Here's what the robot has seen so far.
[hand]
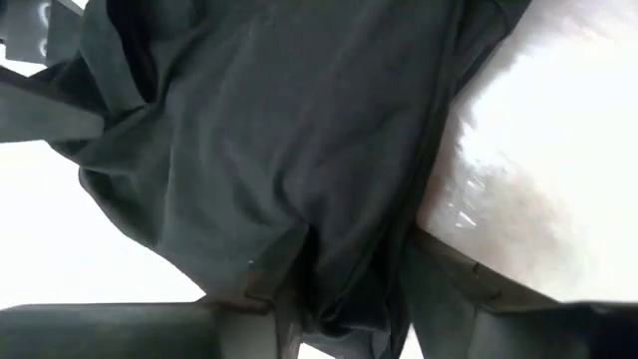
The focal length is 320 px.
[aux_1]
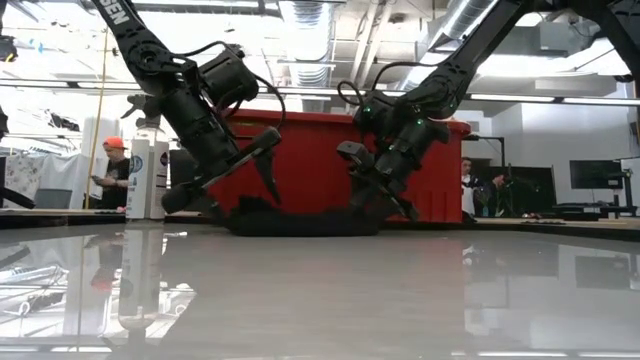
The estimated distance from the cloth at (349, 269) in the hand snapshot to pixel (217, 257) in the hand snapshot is 59 millimetres.
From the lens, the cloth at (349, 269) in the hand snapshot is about 95 millimetres away.
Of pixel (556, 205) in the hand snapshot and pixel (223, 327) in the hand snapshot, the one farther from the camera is pixel (556, 205) in the hand snapshot.
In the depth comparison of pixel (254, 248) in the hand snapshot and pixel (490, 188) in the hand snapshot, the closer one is pixel (490, 188) in the hand snapshot.
